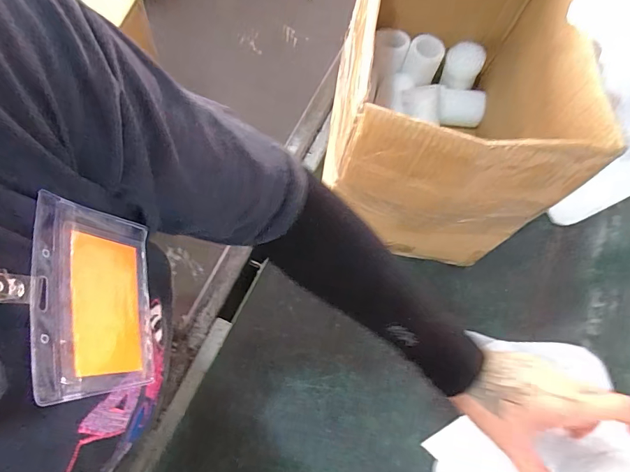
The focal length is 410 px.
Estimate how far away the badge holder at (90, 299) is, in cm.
22.7
